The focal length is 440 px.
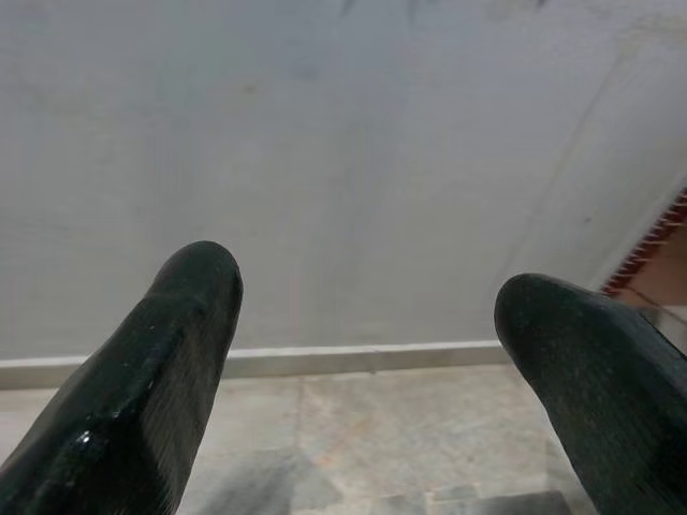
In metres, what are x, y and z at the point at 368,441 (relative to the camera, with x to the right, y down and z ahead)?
(0.049, 0.374, 0.882)

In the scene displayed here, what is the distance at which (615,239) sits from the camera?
90.2 centimetres

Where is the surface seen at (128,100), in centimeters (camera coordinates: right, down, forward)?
(-25.8, -18.7, 52.0)

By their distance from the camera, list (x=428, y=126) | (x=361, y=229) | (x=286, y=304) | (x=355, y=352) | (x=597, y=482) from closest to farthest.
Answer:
(x=597, y=482) → (x=428, y=126) → (x=361, y=229) → (x=286, y=304) → (x=355, y=352)

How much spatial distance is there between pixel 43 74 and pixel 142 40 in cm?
11.6

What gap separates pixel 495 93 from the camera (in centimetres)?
61.6

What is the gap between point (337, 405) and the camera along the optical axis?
924 millimetres

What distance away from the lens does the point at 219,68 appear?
517 mm

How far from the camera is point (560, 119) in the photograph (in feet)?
2.205

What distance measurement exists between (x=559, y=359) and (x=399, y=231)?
2.237 feet

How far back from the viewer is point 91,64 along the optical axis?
1.599ft

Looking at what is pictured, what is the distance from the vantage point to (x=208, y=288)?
0.081 metres

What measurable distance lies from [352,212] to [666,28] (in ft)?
1.674

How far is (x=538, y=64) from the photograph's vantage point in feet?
1.971

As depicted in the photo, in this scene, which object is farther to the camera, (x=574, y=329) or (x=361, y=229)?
(x=361, y=229)

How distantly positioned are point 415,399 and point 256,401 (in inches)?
13.80

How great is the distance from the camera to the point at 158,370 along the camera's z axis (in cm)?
6.1

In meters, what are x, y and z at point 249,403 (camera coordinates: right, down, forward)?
(-0.193, 0.299, 0.885)

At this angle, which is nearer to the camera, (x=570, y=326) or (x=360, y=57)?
(x=570, y=326)

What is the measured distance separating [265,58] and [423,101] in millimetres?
219

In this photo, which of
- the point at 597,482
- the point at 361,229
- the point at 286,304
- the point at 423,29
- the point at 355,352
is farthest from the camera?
the point at 355,352

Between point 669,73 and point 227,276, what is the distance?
2.681 feet

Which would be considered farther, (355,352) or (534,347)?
(355,352)
